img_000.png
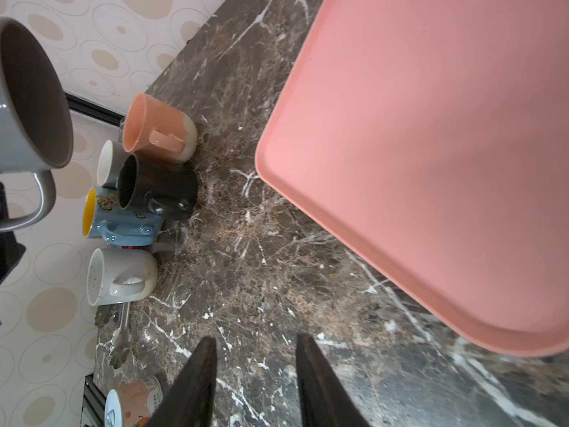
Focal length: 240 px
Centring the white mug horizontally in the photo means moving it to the right.
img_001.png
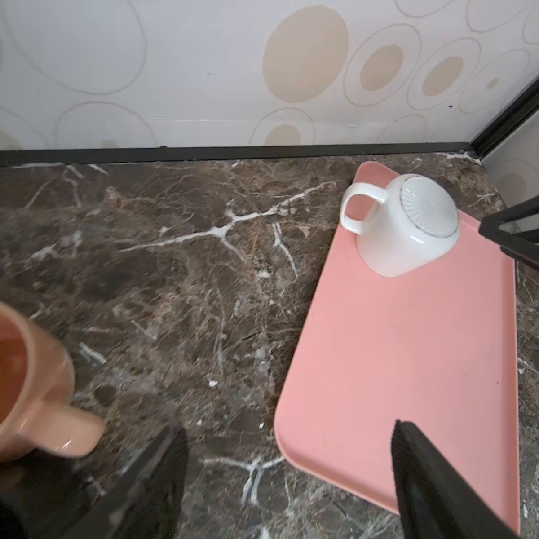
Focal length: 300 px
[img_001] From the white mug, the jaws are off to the left as seen in the photo.
